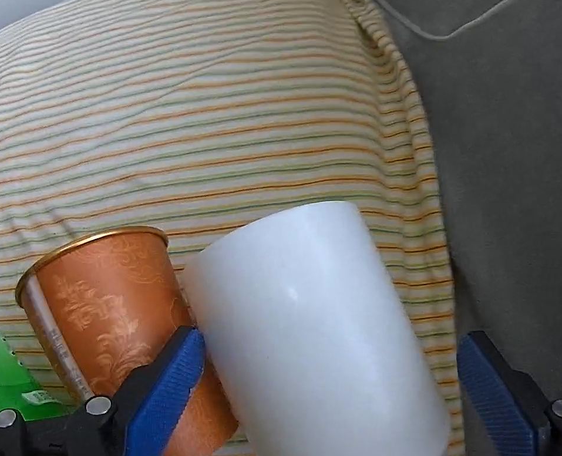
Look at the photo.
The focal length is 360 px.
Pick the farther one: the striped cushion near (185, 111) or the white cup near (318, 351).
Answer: The striped cushion.
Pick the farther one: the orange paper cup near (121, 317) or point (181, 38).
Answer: Point (181, 38).
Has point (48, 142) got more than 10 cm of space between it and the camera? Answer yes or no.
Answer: Yes.
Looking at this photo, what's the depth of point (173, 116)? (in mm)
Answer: 199 mm.
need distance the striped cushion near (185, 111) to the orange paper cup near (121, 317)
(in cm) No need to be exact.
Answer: 14 cm.
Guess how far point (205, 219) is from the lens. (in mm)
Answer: 178 mm.
